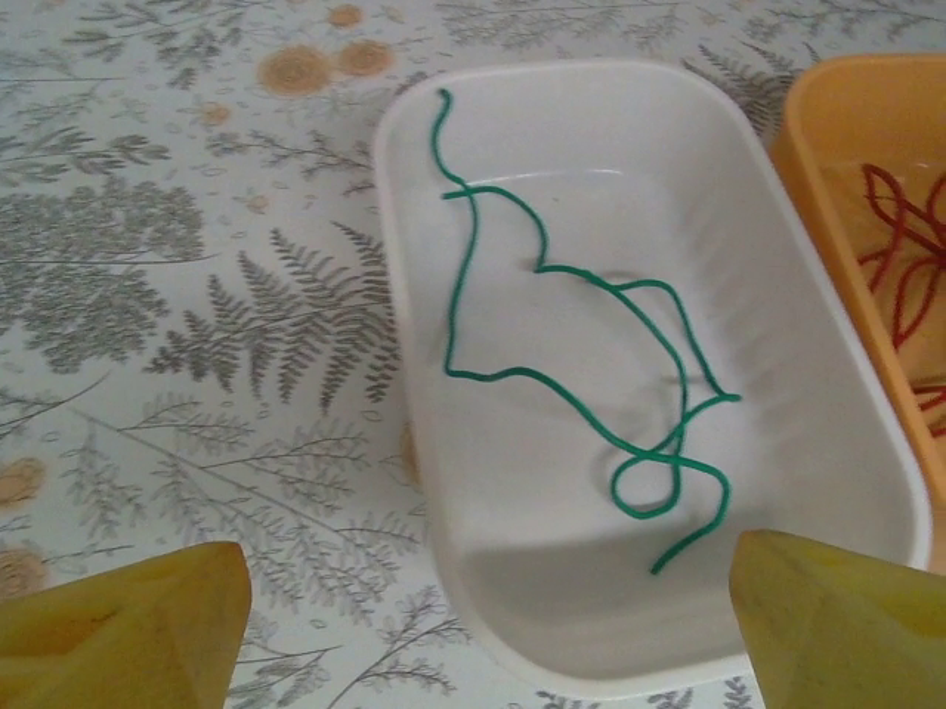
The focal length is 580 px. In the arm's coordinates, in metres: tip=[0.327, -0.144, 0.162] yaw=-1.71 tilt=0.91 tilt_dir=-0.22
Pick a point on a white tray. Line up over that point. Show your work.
White tray: at (648, 177)
Going straight down, the gripper lands at: (461, 596)
Offset right in the image ≈ 0.099 m
Offset up in the image ≈ 0.205 m
Image right, in the arm's axes = (cos(yaw), sin(yaw)) = (cos(-1.71), sin(-1.71)) = (-0.139, -0.990)
Image up, in the arm's axes = (-sin(yaw), cos(yaw)) = (0.990, -0.139)
Move = offset right × image right + offset up × image up = 0.099 × (-0.139, -0.990) + 0.205 × (0.990, -0.139) = (0.189, -0.127) m
New position = tip + move = (0.327, -0.144) + (0.189, -0.127) = (0.516, -0.271) m
Distance to move = √(0.189² + (-0.127)²) = 0.228 m
Lined up already (within 0.02 m)? 0.228 ≥ 0.02, so no
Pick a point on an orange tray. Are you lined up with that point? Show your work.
Orange tray: at (875, 107)
Going straight down, the gripper lands at: (461, 596)
Offset right in the image ≈ 0.210 m
Offset up in the image ≈ 0.229 m
Image right, in the arm's axes = (cos(yaw), sin(yaw)) = (cos(-1.71), sin(-1.71)) = (-0.139, -0.990)
Image up, in the arm's axes = (-sin(yaw), cos(yaw)) = (0.990, -0.139)
Move = offset right × image right + offset up × image up = 0.210 × (-0.139, -0.990) + 0.229 × (0.990, -0.139) = (0.198, -0.240) m
New position = tip + move = (0.327, -0.144) + (0.198, -0.240) = (0.525, -0.384) m
Distance to move = √(0.198² + (-0.240)²) = 0.311 m
Lined up (within 0.02 m)? 0.311 ≥ 0.02, so no
